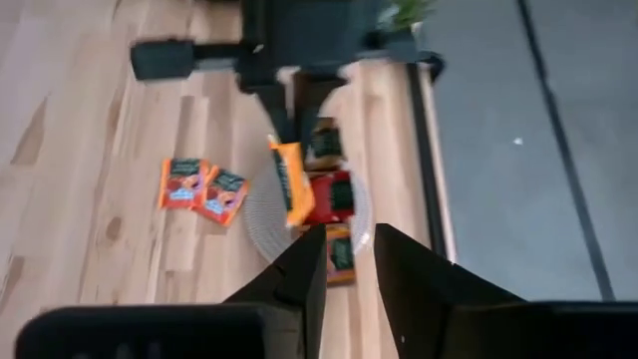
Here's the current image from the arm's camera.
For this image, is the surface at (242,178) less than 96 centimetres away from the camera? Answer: yes
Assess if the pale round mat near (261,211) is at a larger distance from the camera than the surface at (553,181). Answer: no
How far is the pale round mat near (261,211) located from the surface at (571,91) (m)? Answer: 2.166 metres
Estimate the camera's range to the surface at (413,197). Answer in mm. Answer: 546 millimetres
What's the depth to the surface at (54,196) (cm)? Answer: 44.7 centimetres
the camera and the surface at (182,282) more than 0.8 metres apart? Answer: no
